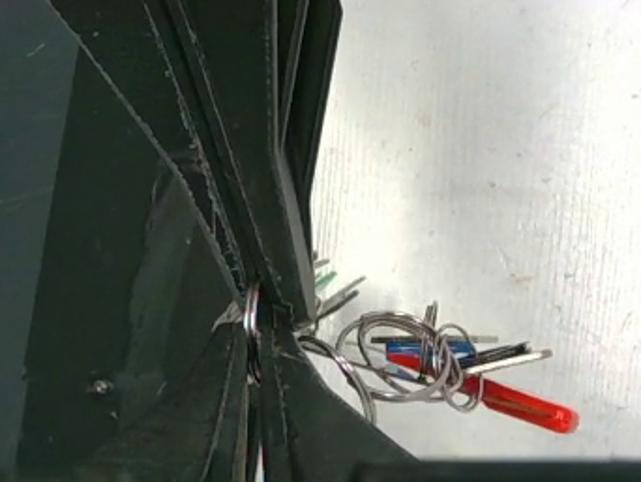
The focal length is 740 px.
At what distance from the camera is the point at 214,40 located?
0.401 feet

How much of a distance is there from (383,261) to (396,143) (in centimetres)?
6.6

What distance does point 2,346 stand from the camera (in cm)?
44.9

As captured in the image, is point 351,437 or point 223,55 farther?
point 223,55

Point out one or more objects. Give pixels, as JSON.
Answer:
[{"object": "red key", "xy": [518, 404]}, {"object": "ring", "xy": [252, 312]}]

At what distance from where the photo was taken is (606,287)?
377 millimetres

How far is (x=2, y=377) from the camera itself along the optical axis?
446 millimetres

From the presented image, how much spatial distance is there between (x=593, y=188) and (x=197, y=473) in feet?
1.150

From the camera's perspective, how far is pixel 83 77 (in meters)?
0.468

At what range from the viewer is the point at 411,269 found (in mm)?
401

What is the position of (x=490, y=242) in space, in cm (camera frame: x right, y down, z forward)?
(8.8, 0.1, 39.4)

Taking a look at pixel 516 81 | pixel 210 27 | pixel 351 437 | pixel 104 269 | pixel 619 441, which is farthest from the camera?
pixel 104 269

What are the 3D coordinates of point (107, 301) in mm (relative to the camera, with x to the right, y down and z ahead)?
(-128, 36, 438)

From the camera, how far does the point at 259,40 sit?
0.123 metres

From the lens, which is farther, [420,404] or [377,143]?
[377,143]

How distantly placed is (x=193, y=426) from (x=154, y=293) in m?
0.351

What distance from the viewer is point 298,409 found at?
3.85 inches

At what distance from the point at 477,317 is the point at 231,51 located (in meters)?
0.291
